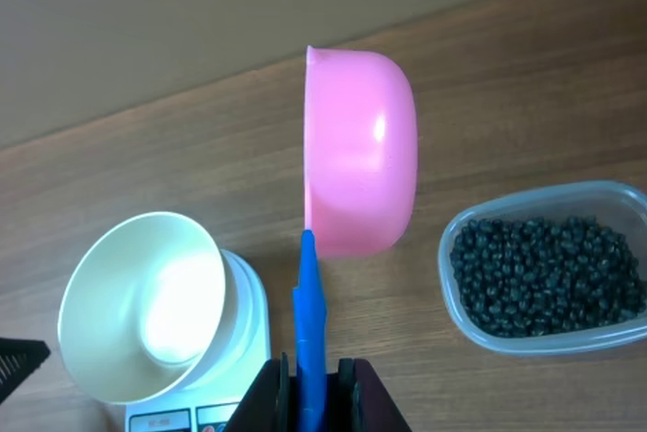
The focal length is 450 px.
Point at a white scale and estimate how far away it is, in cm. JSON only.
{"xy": [176, 424], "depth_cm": 41.4}
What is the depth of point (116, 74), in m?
0.588
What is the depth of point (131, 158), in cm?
60.0
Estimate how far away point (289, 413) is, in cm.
8.0
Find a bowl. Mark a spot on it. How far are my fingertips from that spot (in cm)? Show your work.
Where the fingertips would meet: at (318, 381), depth ~ 9.5 cm
Bowl: at (609, 200), depth ~ 33.9 cm
Forward = object depth - fingertip depth = 33.9 - 9.5 = 24.4 cm
Right of the fingertips ~ 22.2 cm
Down from the fingertips ~ -4.8 cm
Straight-line distance = sqrt(forward**2 + right**2 + down**2) = sqrt(24.4**2 + 22.2**2 + (-4.8)**2) = 33.3 cm
